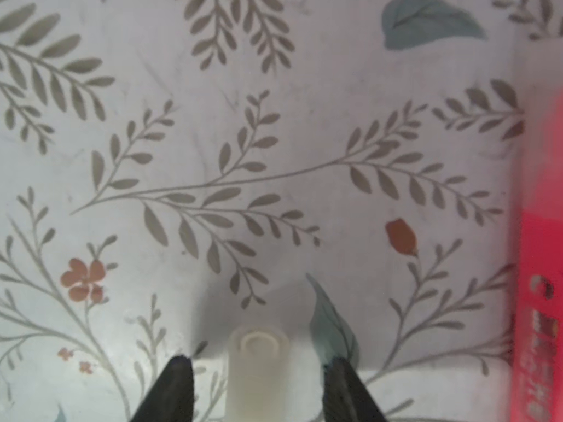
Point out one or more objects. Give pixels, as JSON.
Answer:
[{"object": "clear plastic cap", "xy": [255, 412]}]

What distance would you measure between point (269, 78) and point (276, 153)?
0.056 feet

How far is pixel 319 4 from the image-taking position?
3.14 inches

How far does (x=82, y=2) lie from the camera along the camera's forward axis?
79 millimetres

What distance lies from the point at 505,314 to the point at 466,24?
0.229 feet

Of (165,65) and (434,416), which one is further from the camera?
(434,416)

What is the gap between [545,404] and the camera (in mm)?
97

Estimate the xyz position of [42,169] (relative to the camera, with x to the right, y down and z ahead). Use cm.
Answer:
(-6.2, -1.0, 9.1)

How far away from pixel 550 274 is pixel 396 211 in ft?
0.112

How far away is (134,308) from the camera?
102 mm

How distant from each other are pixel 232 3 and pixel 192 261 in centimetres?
6.1

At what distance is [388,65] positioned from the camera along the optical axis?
84 millimetres

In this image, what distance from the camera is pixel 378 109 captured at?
8.7 cm

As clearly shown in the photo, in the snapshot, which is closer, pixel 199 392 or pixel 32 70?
pixel 32 70

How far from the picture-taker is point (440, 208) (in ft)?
0.309

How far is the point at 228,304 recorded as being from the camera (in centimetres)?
10.2

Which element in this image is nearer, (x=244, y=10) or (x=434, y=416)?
(x=244, y=10)

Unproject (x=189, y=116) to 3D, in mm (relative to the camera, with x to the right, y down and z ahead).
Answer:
(-23, -22, 87)
